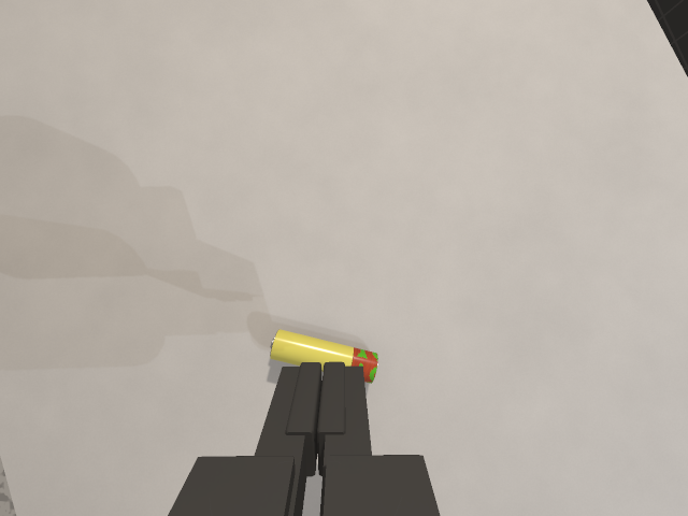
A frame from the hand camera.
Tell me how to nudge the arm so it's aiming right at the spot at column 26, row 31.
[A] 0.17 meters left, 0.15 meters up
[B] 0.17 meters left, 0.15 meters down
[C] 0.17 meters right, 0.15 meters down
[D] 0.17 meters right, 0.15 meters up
[A]
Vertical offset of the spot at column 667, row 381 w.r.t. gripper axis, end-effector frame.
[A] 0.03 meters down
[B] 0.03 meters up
[A]
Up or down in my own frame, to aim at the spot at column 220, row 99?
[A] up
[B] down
[A]
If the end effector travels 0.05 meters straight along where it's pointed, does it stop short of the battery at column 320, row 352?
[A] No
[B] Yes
[A]
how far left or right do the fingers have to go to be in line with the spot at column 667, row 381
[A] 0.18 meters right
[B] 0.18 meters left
[A]
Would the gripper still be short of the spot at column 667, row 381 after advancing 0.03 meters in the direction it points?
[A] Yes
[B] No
[A]
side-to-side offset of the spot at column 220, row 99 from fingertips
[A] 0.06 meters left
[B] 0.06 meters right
[A]
